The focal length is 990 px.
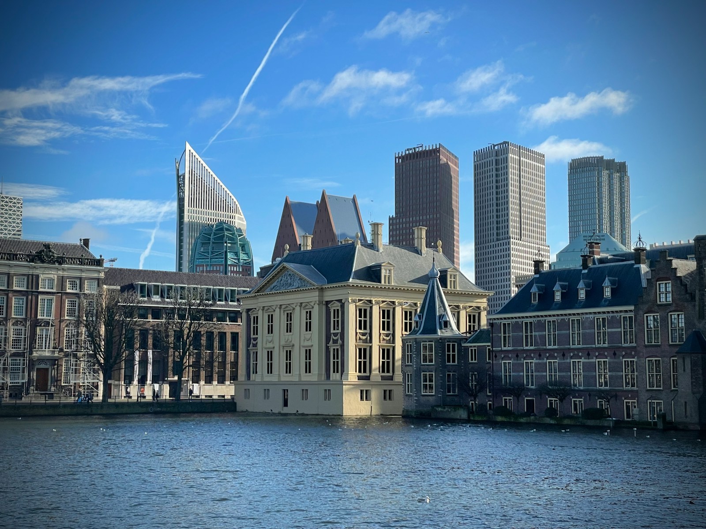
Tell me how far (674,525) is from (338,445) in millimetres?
33808

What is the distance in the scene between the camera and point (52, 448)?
218 ft

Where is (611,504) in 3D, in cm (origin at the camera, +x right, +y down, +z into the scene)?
(1100, 1025, 4200)

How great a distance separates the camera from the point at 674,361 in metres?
79.8

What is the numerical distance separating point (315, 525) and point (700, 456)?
29.2 metres

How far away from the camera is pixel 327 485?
4784cm

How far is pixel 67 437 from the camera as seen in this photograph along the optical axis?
75.1m

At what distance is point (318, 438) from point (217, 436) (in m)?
8.91

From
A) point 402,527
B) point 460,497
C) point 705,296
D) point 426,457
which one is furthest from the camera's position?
point 705,296

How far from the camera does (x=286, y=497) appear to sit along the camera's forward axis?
145 feet

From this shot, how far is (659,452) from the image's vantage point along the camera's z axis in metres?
60.0

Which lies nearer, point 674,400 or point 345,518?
point 345,518

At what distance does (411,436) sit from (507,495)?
102 ft

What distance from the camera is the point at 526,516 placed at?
1554 inches

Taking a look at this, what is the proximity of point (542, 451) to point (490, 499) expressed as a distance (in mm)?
20334

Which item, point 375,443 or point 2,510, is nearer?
point 2,510

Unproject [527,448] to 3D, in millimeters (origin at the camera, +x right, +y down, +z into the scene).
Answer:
(11471, 12140, 65000)

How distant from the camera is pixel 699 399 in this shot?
7638 cm

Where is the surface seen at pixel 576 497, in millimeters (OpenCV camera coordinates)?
(9950, 10403, 44000)

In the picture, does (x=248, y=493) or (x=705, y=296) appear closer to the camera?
(x=248, y=493)

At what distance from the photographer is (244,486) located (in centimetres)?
4791

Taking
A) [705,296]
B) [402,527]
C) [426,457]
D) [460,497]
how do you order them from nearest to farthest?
[402,527] → [460,497] → [426,457] → [705,296]

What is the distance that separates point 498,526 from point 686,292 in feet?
156
